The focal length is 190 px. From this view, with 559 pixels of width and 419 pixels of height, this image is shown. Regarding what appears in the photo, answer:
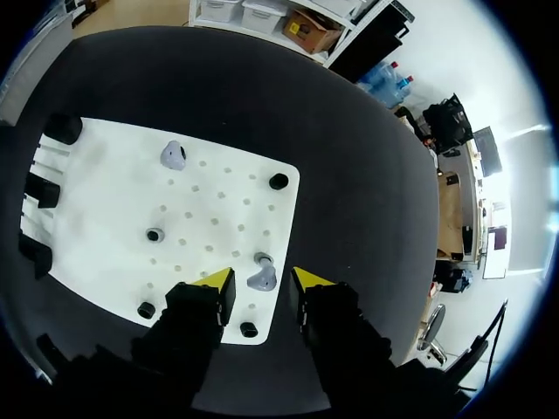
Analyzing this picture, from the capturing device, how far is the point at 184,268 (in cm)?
11.7

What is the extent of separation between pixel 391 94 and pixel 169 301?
1.737m

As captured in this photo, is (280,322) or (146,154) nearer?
(146,154)

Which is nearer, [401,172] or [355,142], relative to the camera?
[355,142]

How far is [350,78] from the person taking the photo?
130.9cm

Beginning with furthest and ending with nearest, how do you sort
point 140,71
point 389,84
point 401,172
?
point 389,84, point 401,172, point 140,71

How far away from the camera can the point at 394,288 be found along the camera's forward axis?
194 mm

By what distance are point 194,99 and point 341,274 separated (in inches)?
8.63

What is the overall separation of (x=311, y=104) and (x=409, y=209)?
8.22 inches

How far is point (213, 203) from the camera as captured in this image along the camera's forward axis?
0.426 feet

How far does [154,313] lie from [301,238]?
5.42 inches

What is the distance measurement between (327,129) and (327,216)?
9.4cm

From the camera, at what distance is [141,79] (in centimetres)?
12.5

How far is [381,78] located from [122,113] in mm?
1800

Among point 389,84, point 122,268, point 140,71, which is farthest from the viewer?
point 389,84

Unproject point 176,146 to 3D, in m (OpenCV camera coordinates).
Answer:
(-0.055, -0.034, 0.097)

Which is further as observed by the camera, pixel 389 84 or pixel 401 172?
pixel 389 84

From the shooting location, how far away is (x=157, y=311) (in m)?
0.104

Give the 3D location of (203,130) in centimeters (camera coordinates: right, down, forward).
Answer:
(-5.5, -6.2, 14.1)

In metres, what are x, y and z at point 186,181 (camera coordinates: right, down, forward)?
(-0.060, -0.016, 0.125)

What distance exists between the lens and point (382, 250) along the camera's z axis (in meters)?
0.189

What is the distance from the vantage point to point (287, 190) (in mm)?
150

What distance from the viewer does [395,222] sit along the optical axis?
204 mm
